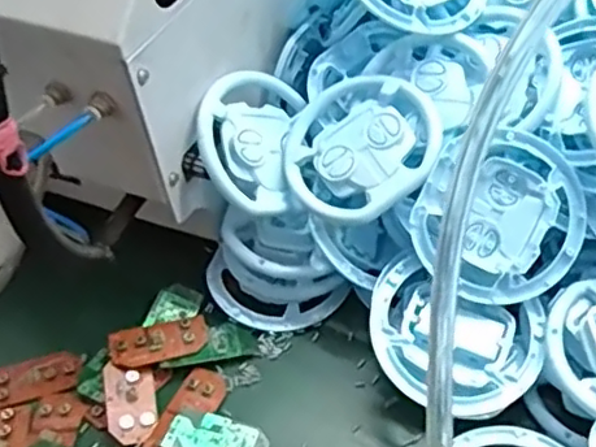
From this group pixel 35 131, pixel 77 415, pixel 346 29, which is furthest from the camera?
pixel 346 29

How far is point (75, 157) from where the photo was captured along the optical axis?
1.759 ft

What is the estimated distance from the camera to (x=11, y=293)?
54.0cm

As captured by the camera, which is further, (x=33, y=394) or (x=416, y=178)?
(x=33, y=394)

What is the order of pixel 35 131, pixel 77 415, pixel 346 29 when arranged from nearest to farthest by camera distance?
pixel 35 131
pixel 77 415
pixel 346 29

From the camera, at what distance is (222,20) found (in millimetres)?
473

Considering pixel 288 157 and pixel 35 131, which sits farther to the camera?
pixel 288 157

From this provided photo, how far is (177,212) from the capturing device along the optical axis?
0.48 metres

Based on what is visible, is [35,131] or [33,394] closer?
[35,131]

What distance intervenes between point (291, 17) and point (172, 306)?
22.3cm

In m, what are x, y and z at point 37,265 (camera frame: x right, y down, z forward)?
(-0.182, 0.029, 0.544)

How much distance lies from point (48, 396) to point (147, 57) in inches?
9.08

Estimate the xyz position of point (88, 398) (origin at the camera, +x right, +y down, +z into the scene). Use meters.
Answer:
(-0.130, 0.110, 0.485)

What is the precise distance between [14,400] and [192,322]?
4.66 inches

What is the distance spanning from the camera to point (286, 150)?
48.9 centimetres

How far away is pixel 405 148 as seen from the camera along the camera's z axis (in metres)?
0.46

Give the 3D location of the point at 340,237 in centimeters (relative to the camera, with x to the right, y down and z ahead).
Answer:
(2.9, 0.9, 48.6)

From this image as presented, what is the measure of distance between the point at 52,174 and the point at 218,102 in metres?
0.14

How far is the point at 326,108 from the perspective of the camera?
19.76 inches

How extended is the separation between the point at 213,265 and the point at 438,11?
23.9 cm

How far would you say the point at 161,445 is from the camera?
0.45 meters

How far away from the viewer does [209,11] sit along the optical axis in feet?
1.50

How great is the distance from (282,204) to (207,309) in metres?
0.10
